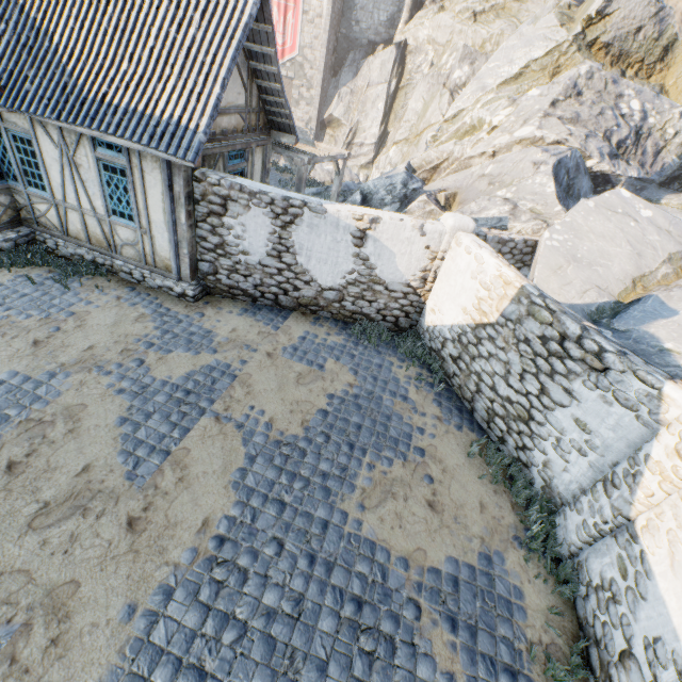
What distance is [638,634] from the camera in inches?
154

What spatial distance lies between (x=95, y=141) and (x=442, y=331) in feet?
28.7

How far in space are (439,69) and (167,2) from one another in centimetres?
2790

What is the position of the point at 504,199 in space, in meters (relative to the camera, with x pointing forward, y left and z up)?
(11.20, -5.37, 4.64)

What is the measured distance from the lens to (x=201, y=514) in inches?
192

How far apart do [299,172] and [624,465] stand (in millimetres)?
10712

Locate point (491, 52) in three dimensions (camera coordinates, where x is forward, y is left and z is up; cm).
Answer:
(2559, -1132, 2163)

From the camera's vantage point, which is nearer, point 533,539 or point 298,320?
point 533,539

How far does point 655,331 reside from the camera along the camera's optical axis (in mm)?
5531

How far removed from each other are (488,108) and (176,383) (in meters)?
18.3

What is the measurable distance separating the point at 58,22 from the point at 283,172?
554 inches

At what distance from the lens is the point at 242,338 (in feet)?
26.3

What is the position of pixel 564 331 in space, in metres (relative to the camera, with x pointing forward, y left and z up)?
(5.60, -3.67, 0.15)

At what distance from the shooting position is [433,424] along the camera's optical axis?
711 cm

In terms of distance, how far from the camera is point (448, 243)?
794 centimetres

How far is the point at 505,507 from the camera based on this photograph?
5.94 meters

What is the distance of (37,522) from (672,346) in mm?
9213

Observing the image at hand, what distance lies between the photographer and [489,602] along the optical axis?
4738mm

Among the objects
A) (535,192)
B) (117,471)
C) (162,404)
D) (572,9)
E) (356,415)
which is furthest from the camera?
(572,9)

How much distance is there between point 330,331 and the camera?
8.93 m

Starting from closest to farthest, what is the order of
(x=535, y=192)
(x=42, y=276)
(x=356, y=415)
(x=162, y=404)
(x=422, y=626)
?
1. (x=422, y=626)
2. (x=162, y=404)
3. (x=356, y=415)
4. (x=42, y=276)
5. (x=535, y=192)

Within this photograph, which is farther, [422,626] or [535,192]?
[535,192]

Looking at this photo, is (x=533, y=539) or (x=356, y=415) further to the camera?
(x=356, y=415)
